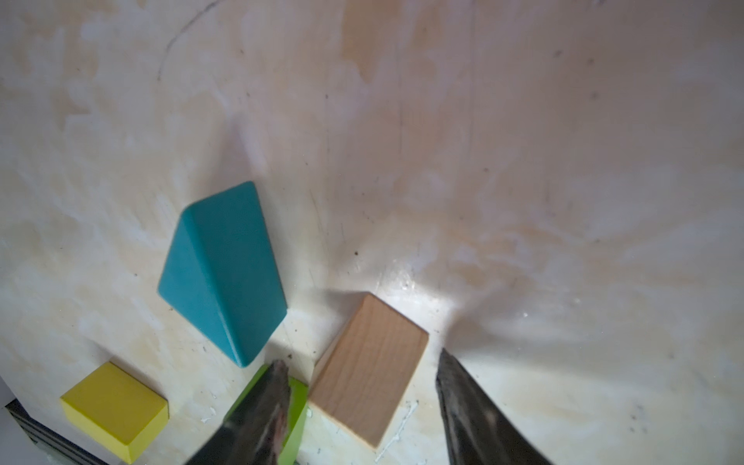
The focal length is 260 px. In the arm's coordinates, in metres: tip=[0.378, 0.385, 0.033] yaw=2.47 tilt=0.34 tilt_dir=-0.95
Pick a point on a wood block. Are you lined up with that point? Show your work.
Wood block: pixel (368, 370)
Where the gripper would land: (364, 372)
Offset right in the picture ~ 0.003 m
Offset up in the picture ~ 0.010 m
Picture right, in the arm's axes = (cos(yaw), sin(yaw)) = (cos(2.47), sin(2.47)) = (-0.783, 0.622)
Picture up, in the arm's axes = (-sin(yaw), cos(yaw)) = (-0.622, -0.783)
Move = offset right * picture right + offset up * picture up = 0.003 * (-0.783, 0.622) + 0.010 * (-0.622, -0.783) = (-0.009, -0.006) m
Goal = tip + move = (0.378, 0.385) + (-0.009, -0.006) = (0.369, 0.379) m
Distance to move = sqrt((-0.009)**2 + (-0.006)**2) = 0.011 m
Lined up (within 0.02 m)? 0.011 < 0.02, so yes
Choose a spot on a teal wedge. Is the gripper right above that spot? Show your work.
Teal wedge: pixel (225, 273)
Where the gripper would land: (364, 372)
Offset right in the picture ~ -0.043 m
Offset up in the picture ~ 0.037 m
Picture right, in the arm's axes = (cos(yaw), sin(yaw)) = (cos(2.47), sin(2.47)) = (-0.783, 0.622)
Picture up, in the arm's axes = (-sin(yaw), cos(yaw)) = (-0.622, -0.783)
Move = offset right * picture right + offset up * picture up = -0.043 * (-0.783, 0.622) + 0.037 * (-0.622, -0.783) = (0.011, -0.056) m
Goal = tip + move = (0.378, 0.385) + (0.011, -0.056) = (0.389, 0.329) m
Distance to move = sqrt(0.011**2 + (-0.056)**2) = 0.057 m
Lined up (within 0.02 m)? 0.057 >= 0.02, so no
